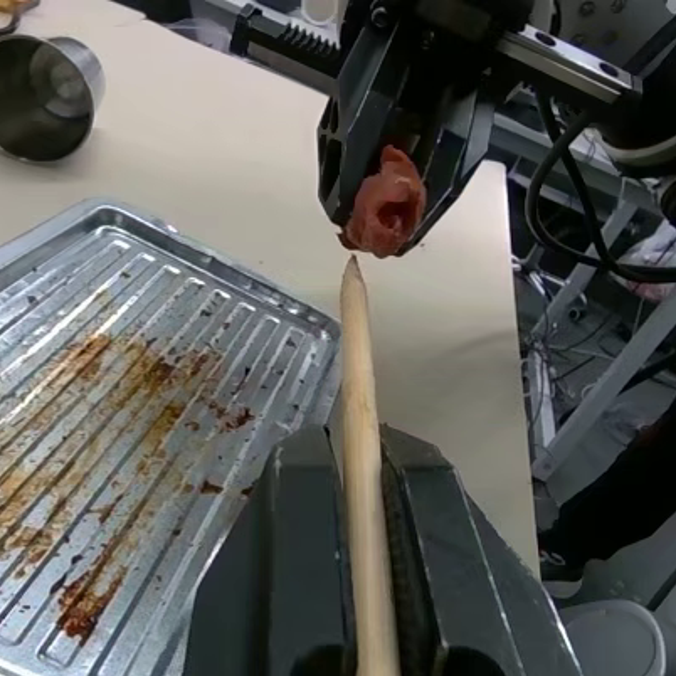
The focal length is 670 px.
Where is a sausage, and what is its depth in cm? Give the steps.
Position in the image: (390, 200)
Opposite edges: (370, 252), (408, 158)
Apparent size = √((408 - 370)² + (252 - 158)²) = 101 px
True size ≈ 2.2 cm
Distance from the camera = focal length × true size / apparent size = 670 × 2.2 / 101 = 14.6 cm
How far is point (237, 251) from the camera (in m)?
0.368
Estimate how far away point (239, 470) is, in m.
0.237
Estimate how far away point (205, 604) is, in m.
0.065
